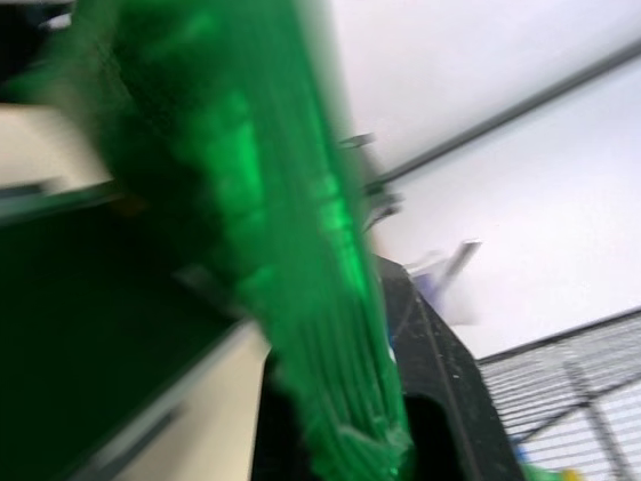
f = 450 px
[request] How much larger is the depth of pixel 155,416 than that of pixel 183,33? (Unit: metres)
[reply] 0.045 metres
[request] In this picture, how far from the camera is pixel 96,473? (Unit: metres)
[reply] 0.100 metres
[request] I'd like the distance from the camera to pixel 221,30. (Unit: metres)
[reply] 0.065 metres
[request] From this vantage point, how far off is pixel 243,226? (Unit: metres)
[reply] 0.076 metres
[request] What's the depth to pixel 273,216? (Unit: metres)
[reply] 0.072 metres
